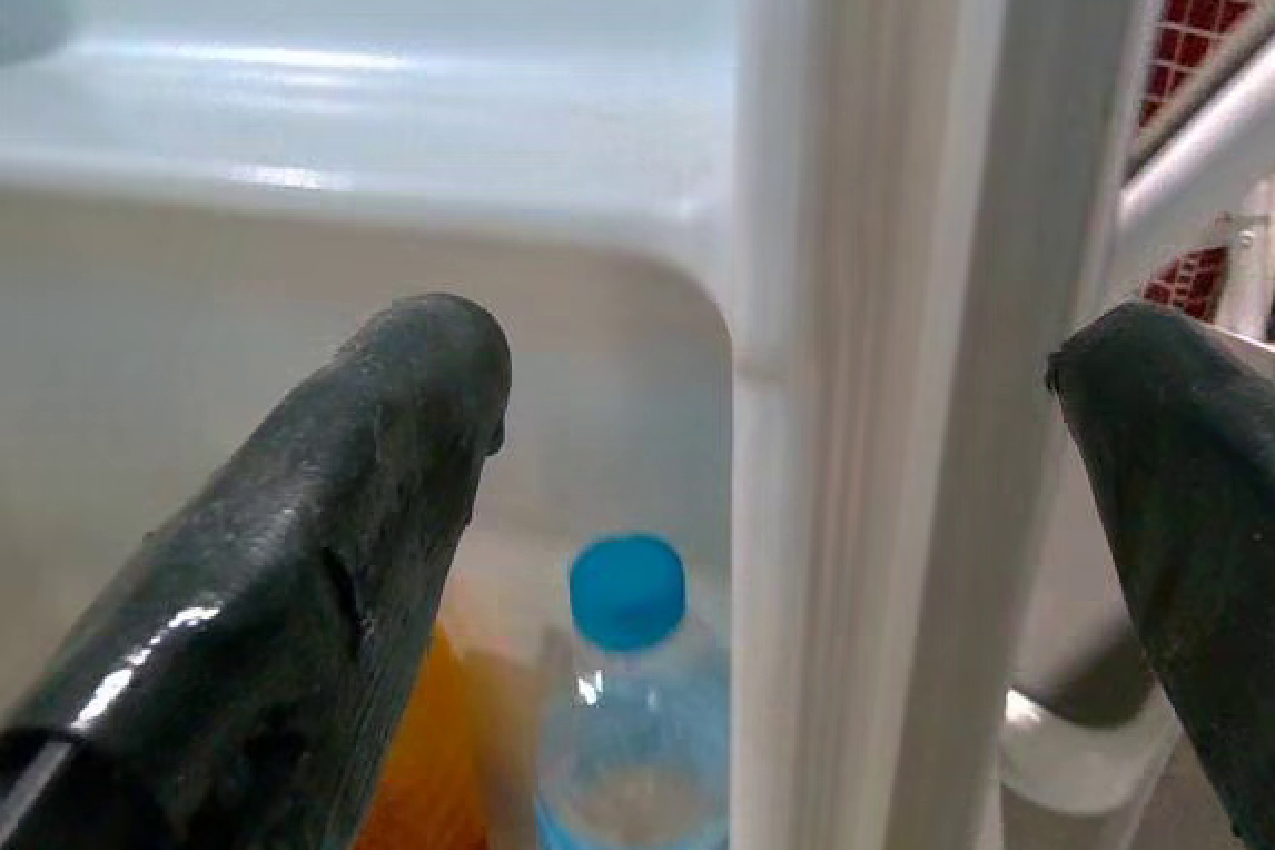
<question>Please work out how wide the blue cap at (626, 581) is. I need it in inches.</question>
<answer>About 1.1 inches.</answer>
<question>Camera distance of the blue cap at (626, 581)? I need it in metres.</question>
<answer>The depth is 0.212 metres.</answer>
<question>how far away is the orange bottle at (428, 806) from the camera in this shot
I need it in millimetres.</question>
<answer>Approximately 284 millimetres.</answer>
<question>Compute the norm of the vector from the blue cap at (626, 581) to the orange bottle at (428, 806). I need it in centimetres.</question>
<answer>13.9 centimetres</answer>
